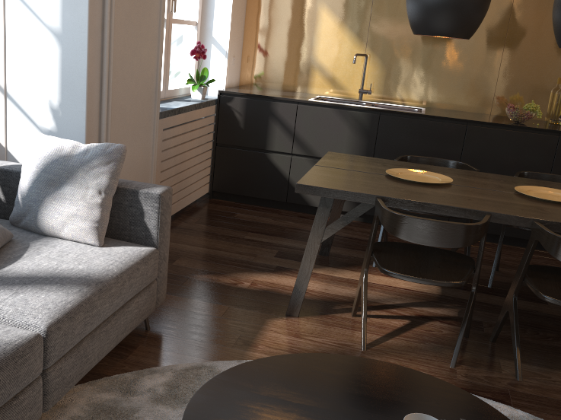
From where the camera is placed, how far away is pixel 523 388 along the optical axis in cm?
292

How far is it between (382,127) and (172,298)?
2414 millimetres

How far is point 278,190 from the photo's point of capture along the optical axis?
17.8 ft

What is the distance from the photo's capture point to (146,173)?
4188mm

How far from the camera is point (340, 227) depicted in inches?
130

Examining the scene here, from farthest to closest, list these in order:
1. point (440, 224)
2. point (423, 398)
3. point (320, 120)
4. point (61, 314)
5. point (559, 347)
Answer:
point (320, 120)
point (559, 347)
point (440, 224)
point (61, 314)
point (423, 398)

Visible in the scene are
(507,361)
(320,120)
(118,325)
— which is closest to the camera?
(118,325)

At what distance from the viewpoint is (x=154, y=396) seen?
8.14 feet

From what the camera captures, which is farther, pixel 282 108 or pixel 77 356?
pixel 282 108

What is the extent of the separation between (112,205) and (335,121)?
2.62 metres

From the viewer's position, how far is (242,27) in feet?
19.2

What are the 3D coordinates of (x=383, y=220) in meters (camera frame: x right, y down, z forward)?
(0.45, 0.05, 2.99)

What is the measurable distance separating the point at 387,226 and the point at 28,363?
163cm

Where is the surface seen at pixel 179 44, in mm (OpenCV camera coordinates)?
(-2657, -4325, 17726)

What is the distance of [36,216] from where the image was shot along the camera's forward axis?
2.79 metres

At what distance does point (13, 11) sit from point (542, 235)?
2668mm

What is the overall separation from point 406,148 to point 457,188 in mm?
1633

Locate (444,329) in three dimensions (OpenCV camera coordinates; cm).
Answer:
(83, 61, 346)

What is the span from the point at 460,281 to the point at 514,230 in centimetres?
232

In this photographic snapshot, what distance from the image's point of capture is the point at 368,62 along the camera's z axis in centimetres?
575

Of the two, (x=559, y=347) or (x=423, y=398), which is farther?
(x=559, y=347)

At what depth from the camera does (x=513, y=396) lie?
284cm

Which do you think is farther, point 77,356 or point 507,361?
point 507,361
